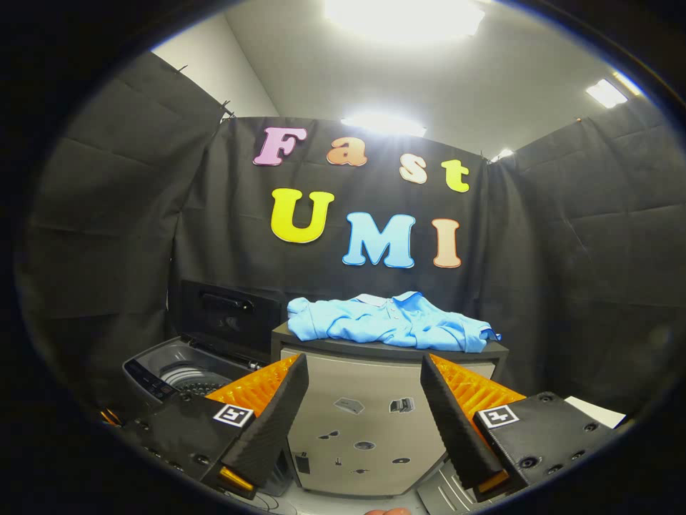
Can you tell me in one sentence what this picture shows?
A fisheye view past two gripper fingers shows a light blue garment lying on top of a cabinet, with an open washing machine to the left and colourful letters on a black curtain behind.

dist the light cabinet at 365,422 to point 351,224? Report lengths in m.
1.002

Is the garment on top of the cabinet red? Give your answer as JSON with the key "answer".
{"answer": "no"}

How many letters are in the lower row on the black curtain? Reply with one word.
Three

